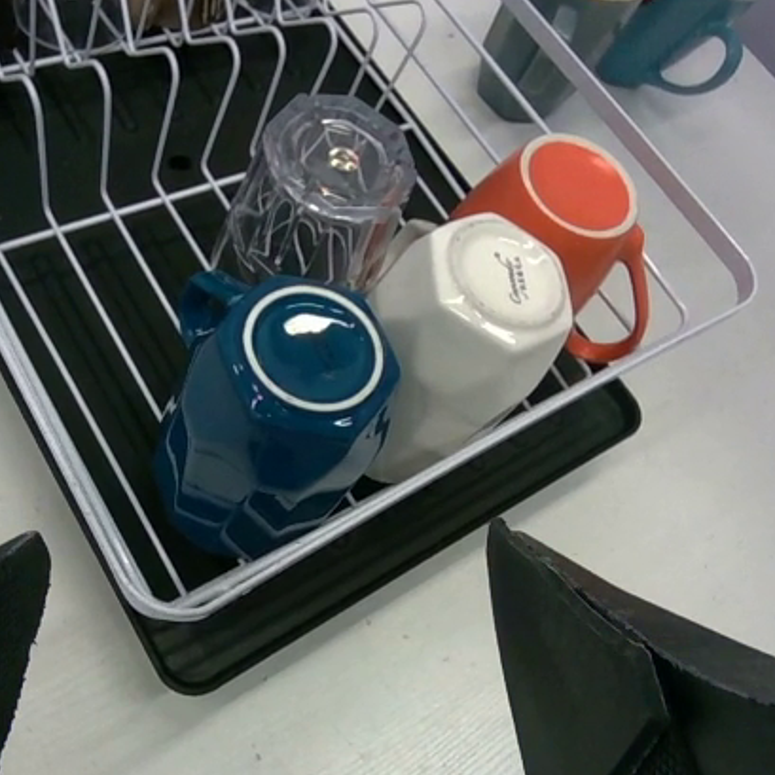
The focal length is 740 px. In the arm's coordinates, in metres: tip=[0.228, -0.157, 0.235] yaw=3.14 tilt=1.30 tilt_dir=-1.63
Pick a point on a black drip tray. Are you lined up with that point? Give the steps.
Black drip tray: at (196, 656)
Spot straight below the gripper: (189, 714)
Error right in the image ≈ -0.001 m
Error up in the image ≈ 0.020 m
Image right, in the arm's axes = (cos(yaw), sin(yaw)) = (cos(3.14), sin(3.14)) = (-1.000, 0.002)
Image up, in the arm's axes = (-sin(yaw), cos(yaw)) = (-0.002, -1.000)
Move = error right × image right + error up × image up = -0.001 × (-1.000, 0.002) + 0.020 × (-0.002, -1.000) = (0.001, -0.020) m
Goal = tip + move = (0.228, -0.157) + (0.001, -0.020) = (0.229, -0.177) m
Distance to move = √(0.001² + (-0.020)²) = 0.02002 m
Lined up (within 0.02 m)? 0.02002 ≥ 0.02, so no
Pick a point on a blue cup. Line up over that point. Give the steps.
Blue cup: at (277, 419)
Spot straight below the gripper: (189, 714)
Error right in the image ≈ 0.012 m
Error up in the image ≈ 0.068 m
Image right, in the arm's axes = (cos(yaw), sin(yaw)) = (cos(3.14), sin(3.14)) = (-1.000, 0.002)
Image up, in the arm's axes = (-sin(yaw), cos(yaw)) = (-0.002, -1.000)
Move = error right × image right + error up × image up = 0.012 × (-1.000, 0.002) + 0.068 × (-0.002, -1.000) = (-0.012, -0.068) m
Goal = tip + move = (0.228, -0.157) + (-0.012, -0.068) = (0.216, -0.225) m
Distance to move = √((-0.012)² + (-0.068)²) = 0.069 m
Already lined up (within 0.02 m)? 0.069 ≥ 0.02, so no
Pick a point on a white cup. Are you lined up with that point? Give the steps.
White cup: at (470, 302)
Spot straight below the gripper: (189, 714)
Error right in the image ≈ 0.080 m
Error up in the image ≈ 0.122 m
Image right, in the arm's axes = (cos(yaw), sin(yaw)) = (cos(3.14), sin(3.14)) = (-1.000, 0.002)
Image up, in the arm's axes = (-sin(yaw), cos(yaw)) = (-0.002, -1.000)
Move = error right × image right + error up × image up = 0.080 × (-1.000, 0.002) + 0.122 × (-0.002, -1.000) = (-0.080, -0.122) m
Goal = tip + move = (0.228, -0.157) + (-0.080, -0.122) = (0.148, -0.279) m
Distance to move = √((-0.080)² + (-0.122)²) = 0.146 m
Lined up (within 0.02 m)? 0.146 ≥ 0.02, so no
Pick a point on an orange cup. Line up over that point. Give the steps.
Orange cup: at (563, 188)
Spot straight below the gripper: (189, 714)
Error right in the image ≈ 0.135 m
Error up in the image ≈ 0.197 m
Image right, in the arm's axes = (cos(yaw), sin(yaw)) = (cos(3.14), sin(3.14)) = (-1.000, 0.002)
Image up, in the arm's axes = (-sin(yaw), cos(yaw)) = (-0.002, -1.000)
Move = error right × image right + error up × image up = 0.135 × (-1.000, 0.002) + 0.197 × (-0.002, -1.000) = (-0.135, -0.197) m
Goal = tip + move = (0.228, -0.157) + (-0.135, -0.197) = (0.093, -0.354) m
Distance to move = √((-0.135)² + (-0.197)²) = 0.239 m
Already lined up (within 0.02 m)? 0.239 ≥ 0.02, so no
